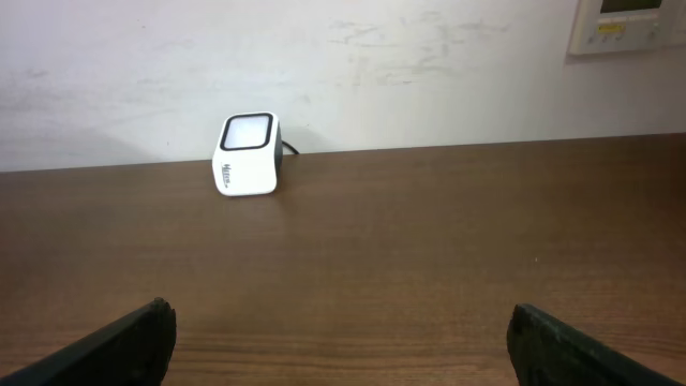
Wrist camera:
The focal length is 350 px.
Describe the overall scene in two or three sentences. A brown wood-grain surface stretches back to a scuffed white wall, with a small white box-shaped device with a dark-framed top sitting near the wall. Part of a pale wall-mounted panel shows in the upper right corner. Two black gripper fingers reach in from the lower left and lower right.
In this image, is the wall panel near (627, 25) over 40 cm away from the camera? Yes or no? yes
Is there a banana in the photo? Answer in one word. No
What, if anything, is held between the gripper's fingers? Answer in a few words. Nothing, it's empty
